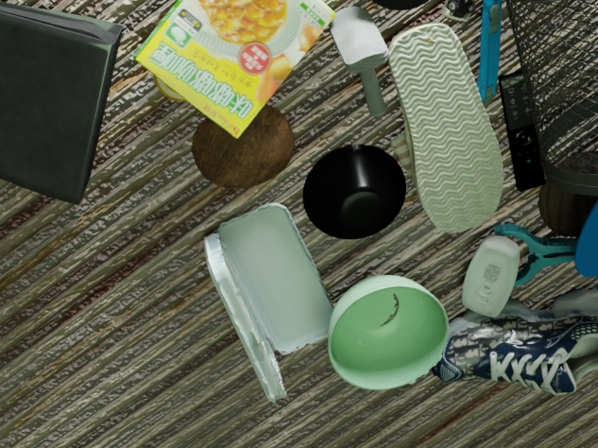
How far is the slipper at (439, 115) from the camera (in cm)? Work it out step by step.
Edge pixels: (425, 24), (471, 229)
Real size parallel to the image plane ≈ 23.6 cm
Apparent size = √((471 − 425)² + (229 − 24)²) = 210 px
Focal length ≈ 870 px
Depth = focal length × real size ÷ apparent size = 870 × 23.6 ÷ 210 = 97.8 cm
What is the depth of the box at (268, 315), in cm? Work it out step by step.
Edge pixels: (209, 234), (284, 398)
Real size parallel to the image plane ≈ 20.9 cm
Apparent size = √((284 − 209)² + (398 − 234)²) = 180 px
Depth = focal length × real size ÷ apparent size = 870 × 20.9 ÷ 180 = 101.0 cm
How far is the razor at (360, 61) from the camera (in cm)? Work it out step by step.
Edge pixels: (336, 12), (386, 109)
Real size parallel to the image plane ≈ 11.6 cm
Apparent size = √((386 − 336)² + (109 − 12)²) = 109 px
Depth = focal length × real size ÷ apparent size = 870 × 11.6 ÷ 109 = 92.6 cm
